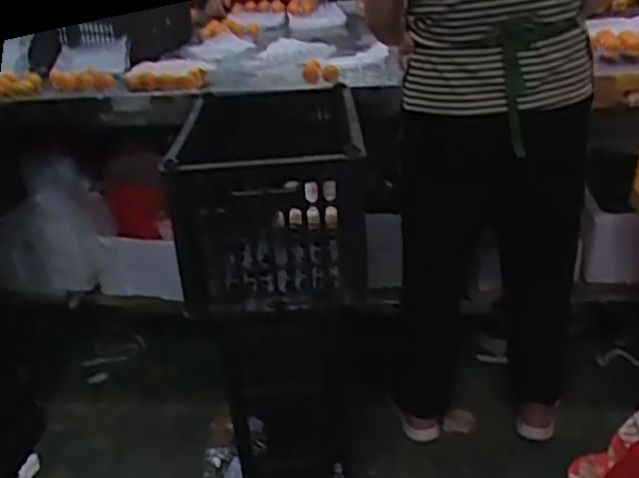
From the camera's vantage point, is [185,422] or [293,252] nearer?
[293,252]

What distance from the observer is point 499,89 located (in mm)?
1228

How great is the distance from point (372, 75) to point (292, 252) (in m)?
0.53

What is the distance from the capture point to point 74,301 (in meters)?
1.83

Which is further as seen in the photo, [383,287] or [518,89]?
[383,287]

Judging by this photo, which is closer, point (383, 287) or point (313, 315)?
point (313, 315)

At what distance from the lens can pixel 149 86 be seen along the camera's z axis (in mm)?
1531

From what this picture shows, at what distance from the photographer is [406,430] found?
1631 mm

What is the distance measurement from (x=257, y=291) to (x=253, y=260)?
5.7 centimetres

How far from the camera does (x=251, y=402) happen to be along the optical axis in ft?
4.67

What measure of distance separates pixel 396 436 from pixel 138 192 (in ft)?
3.02

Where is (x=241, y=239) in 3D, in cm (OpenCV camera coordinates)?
(-13.6, 0.1, 116.5)

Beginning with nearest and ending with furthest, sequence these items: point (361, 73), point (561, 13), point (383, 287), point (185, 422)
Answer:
point (561, 13) < point (361, 73) < point (383, 287) < point (185, 422)

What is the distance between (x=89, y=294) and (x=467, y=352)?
1.04m

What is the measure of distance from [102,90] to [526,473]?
1.33 meters

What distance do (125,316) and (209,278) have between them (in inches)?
36.48

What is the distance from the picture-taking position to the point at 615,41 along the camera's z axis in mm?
1493

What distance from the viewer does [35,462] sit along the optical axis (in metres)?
1.69

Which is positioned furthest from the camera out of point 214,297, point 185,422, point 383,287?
point 185,422

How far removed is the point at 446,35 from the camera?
1.12 m

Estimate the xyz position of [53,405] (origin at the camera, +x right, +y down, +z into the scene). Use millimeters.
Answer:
(-718, 451, 1803)

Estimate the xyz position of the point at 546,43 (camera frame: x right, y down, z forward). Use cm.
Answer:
(37.1, -32.0, 109.3)

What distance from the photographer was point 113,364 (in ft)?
6.39
